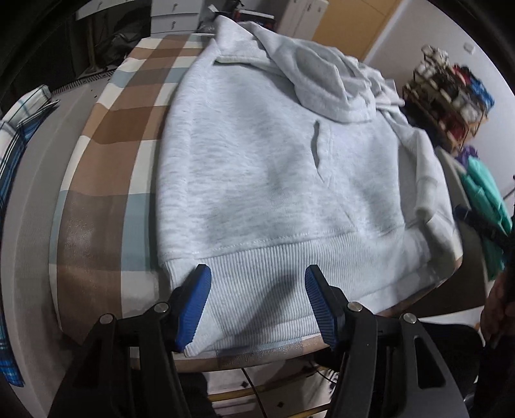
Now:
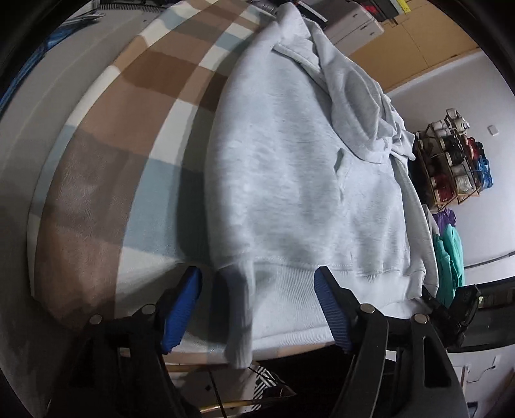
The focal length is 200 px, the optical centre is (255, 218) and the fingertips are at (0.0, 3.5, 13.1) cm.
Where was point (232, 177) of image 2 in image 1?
[166, 189]
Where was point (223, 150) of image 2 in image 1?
[161, 170]
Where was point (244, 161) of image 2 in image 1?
[188, 168]
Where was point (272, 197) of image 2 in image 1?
[235, 186]
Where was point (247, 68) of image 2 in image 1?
[182, 91]
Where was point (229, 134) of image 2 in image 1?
[166, 154]
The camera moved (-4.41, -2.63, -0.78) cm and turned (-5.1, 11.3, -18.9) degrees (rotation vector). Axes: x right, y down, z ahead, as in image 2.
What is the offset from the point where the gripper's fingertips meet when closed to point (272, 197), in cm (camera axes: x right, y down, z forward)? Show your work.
In image 1: (235, 186)
Lens distortion: small
Without the rotation = (235, 186) rotated by (5.1, -11.3, 18.9) degrees = (209, 154)
Disparity in x = 209 - 272 = -63 px
Pixels from centre = 209 - 255 = -46 px
Depth = (focal length · move right - pixels from centre · move ahead) / disparity = (200 · (-4.41) - (-46) · (-0.78)) / (-63) = (-882 - 35.88) / (-63) = -917.88 / (-63) = 14.6 cm
Right of the camera = (x - centre x) · depth / focal length = (272 - 255) · 14.6 / 200 = 1.2 cm
Down from the camera = (y - centre y) · depth / focal length = (197 - 218) · 14.6 / 200 = -1.5 cm
From the fingertips = (right, down, depth) - fingertips = (1.2, -1.5, 14.6) - (0.0, 3.5, 13.1) = (1.2, -5.0, 1.5) cm
Between the fingers? no
